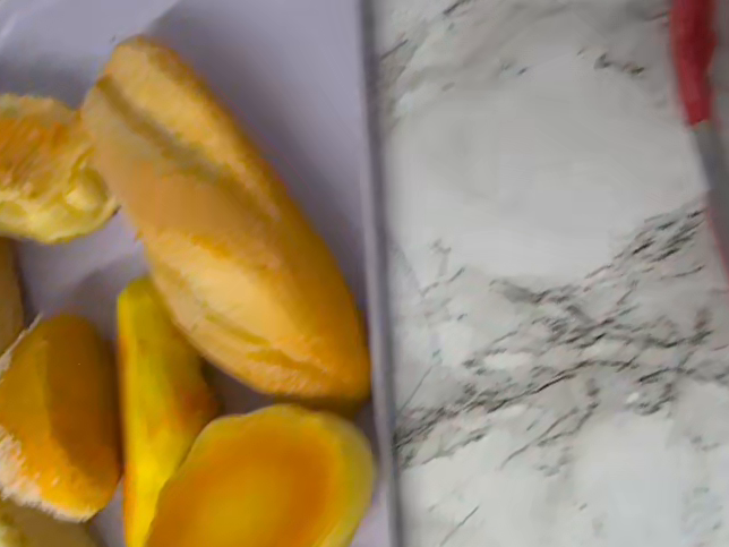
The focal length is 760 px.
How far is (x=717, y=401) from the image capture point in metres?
0.24

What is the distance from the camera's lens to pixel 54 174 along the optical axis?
1.248 feet

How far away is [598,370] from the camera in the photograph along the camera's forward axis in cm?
26.5

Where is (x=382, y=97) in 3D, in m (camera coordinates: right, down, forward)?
(0.008, -0.069, 0.330)

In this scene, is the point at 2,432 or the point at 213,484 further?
the point at 2,432

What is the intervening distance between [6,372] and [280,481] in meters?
0.14

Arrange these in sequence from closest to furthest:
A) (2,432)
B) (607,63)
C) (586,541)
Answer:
1. (586,541)
2. (607,63)
3. (2,432)

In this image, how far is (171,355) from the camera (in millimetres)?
321

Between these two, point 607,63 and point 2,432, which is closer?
point 607,63

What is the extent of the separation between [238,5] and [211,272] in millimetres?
144

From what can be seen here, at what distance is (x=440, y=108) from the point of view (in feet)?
1.03

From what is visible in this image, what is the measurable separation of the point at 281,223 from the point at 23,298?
21.5 centimetres

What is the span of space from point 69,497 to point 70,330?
0.285 ft

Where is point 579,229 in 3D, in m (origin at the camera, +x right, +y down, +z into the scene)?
(0.078, -0.014, 0.276)

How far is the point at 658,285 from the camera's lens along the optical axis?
0.847 feet

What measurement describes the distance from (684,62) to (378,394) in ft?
0.50

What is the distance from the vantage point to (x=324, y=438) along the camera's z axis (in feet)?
0.90

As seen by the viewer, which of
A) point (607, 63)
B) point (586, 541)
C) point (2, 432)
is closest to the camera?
point (586, 541)

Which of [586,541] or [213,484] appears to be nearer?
[586,541]

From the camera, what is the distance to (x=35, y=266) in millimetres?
433

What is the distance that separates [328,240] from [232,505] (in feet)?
0.37

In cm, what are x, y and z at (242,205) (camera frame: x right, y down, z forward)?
(-4.6, -2.3, 29.8)

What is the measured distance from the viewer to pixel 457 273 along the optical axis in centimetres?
29.9
